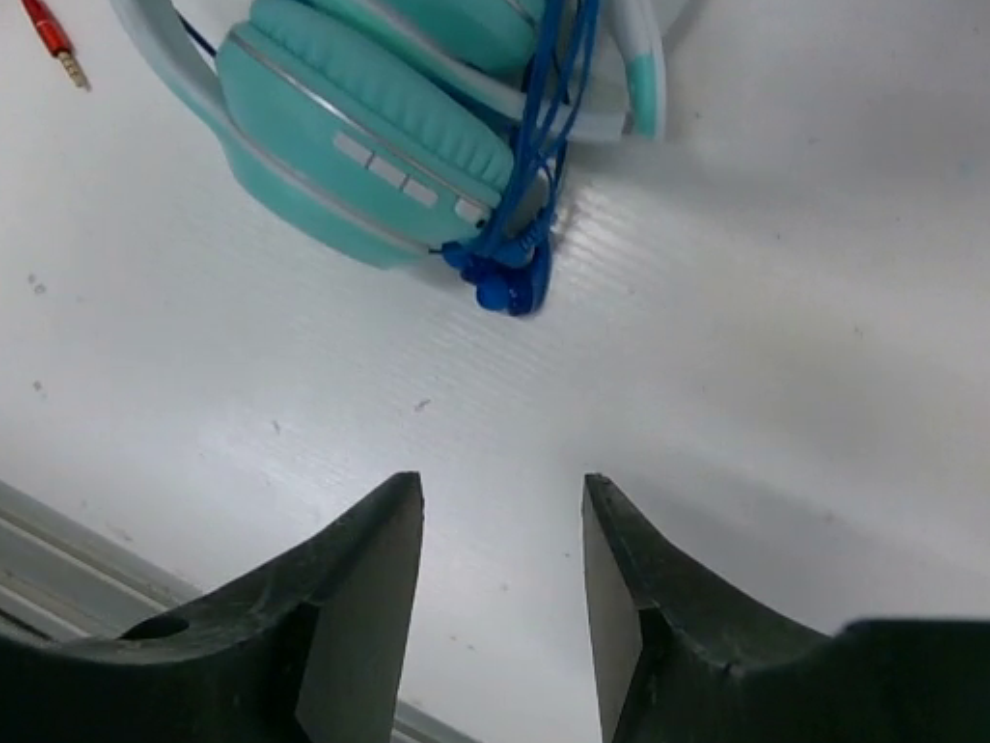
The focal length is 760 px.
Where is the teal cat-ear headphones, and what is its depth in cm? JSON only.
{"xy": [388, 101], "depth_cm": 19.0}
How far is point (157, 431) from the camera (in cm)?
29.5
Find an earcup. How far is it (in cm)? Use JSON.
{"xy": [410, 161], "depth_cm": 19.7}
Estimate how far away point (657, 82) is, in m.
0.212
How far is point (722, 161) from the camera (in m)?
0.248
